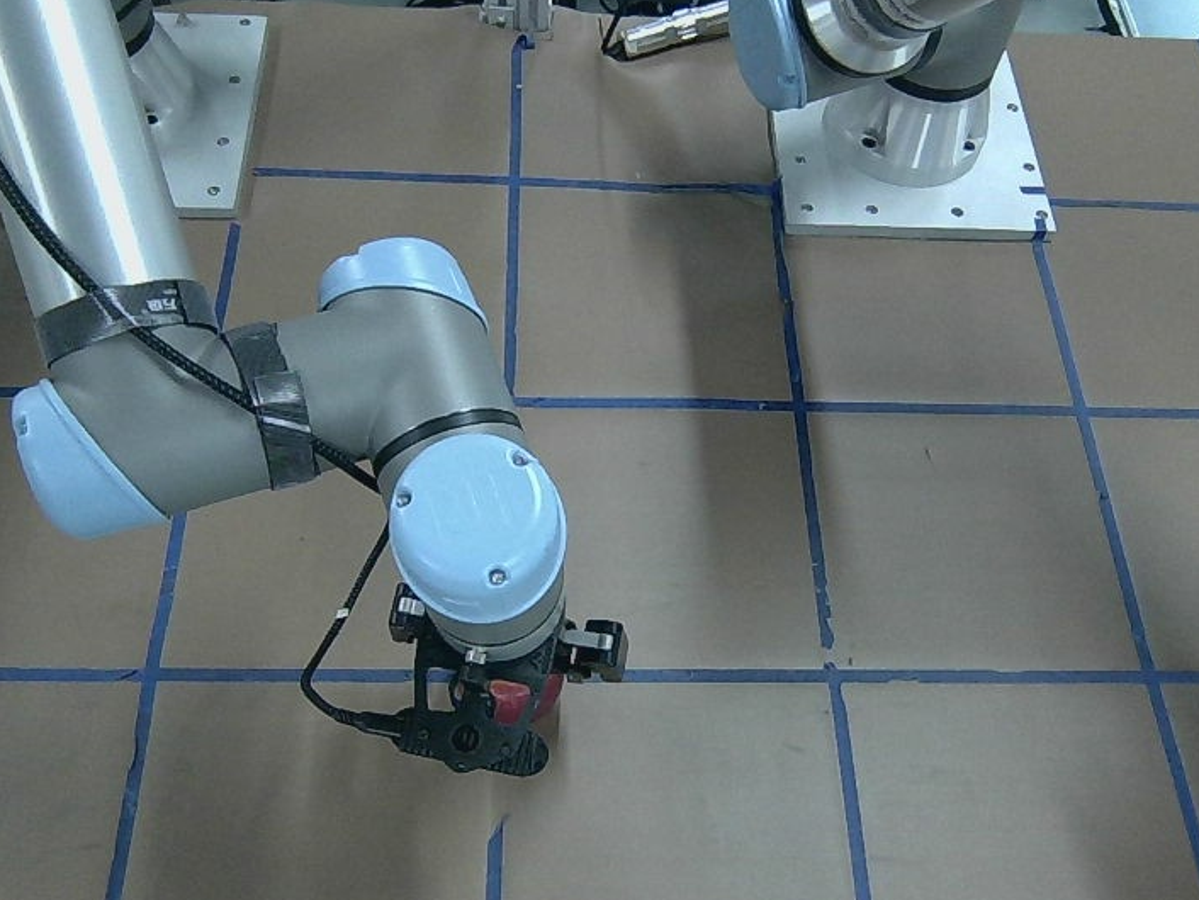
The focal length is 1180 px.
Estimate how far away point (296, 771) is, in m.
0.812
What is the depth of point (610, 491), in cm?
93.7
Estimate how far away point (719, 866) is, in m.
0.794
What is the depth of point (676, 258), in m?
1.054
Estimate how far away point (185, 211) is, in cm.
104.7
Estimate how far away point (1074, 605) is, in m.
0.903
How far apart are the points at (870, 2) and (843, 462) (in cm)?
34.2
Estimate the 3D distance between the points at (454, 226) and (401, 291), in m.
0.509
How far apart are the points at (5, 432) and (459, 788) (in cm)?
47.0
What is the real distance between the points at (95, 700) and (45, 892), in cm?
13.1
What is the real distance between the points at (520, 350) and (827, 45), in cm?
33.8
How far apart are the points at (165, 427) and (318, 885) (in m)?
0.374
